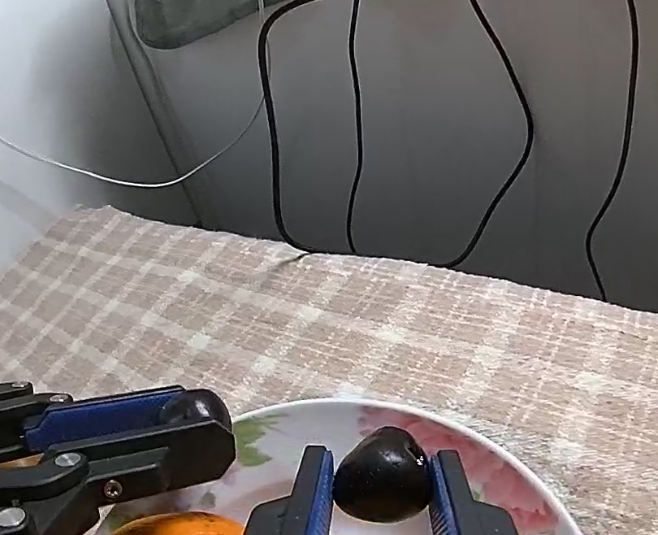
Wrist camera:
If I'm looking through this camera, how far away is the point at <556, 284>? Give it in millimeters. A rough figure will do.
Approximately 378 mm.

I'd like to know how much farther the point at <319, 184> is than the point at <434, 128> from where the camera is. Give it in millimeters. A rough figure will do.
Approximately 106 mm.

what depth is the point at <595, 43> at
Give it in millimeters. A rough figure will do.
Approximately 253 mm.

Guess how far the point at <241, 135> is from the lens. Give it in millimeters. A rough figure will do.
Approximately 489 mm.

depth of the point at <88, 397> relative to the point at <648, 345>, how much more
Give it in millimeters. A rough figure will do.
Approximately 70 mm.

